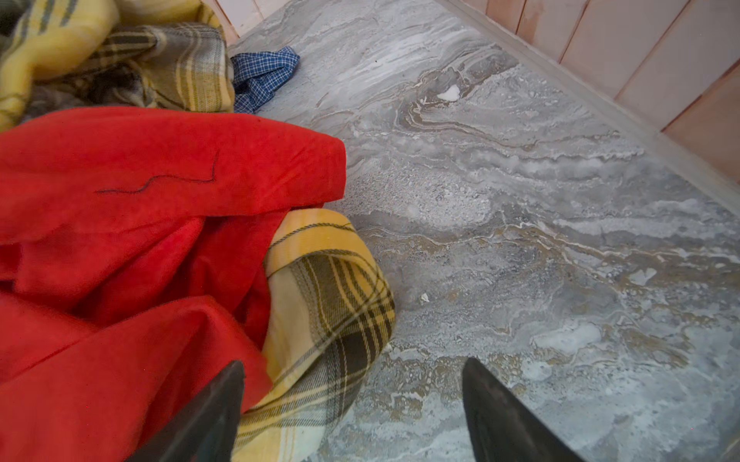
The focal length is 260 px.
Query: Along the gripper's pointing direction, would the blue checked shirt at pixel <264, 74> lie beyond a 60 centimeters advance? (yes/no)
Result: No.
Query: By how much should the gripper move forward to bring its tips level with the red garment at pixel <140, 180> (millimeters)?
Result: ~55 millimeters.
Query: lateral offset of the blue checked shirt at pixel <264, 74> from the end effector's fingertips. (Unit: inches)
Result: Left: 4.3 inches.
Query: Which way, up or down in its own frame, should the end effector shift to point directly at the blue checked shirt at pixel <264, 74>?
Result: Up.
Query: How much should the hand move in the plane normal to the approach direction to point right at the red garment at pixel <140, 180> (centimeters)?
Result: Left: 9.6 centimeters, up: 5.2 centimeters.
